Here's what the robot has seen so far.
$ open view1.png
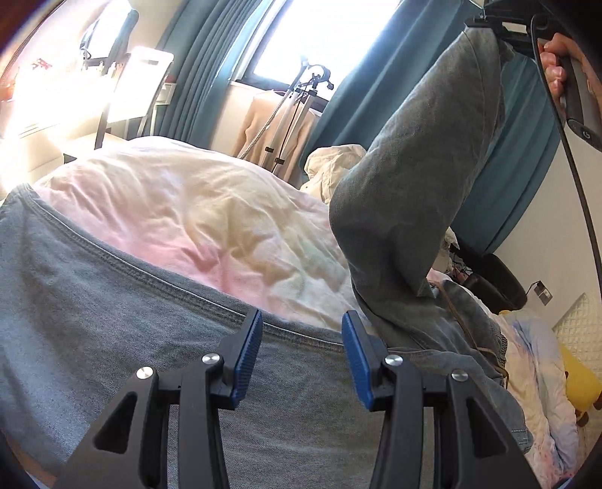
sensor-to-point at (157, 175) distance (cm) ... 29.7
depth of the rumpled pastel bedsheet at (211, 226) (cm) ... 28.1
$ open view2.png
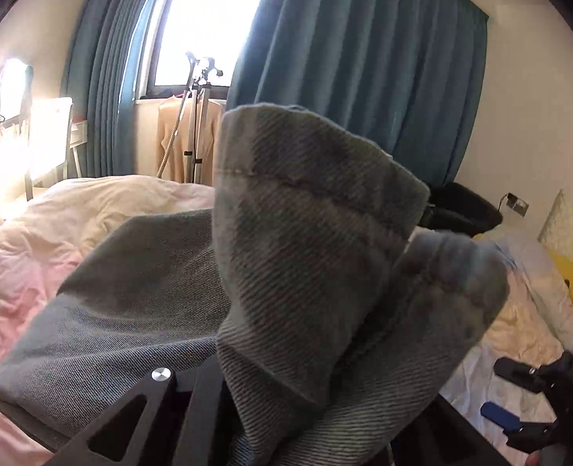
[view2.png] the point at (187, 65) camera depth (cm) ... 96.2
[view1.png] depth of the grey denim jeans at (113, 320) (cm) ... 12.7
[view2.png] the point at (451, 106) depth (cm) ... 126.5
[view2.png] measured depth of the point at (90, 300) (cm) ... 11.6
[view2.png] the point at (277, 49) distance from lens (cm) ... 108.2
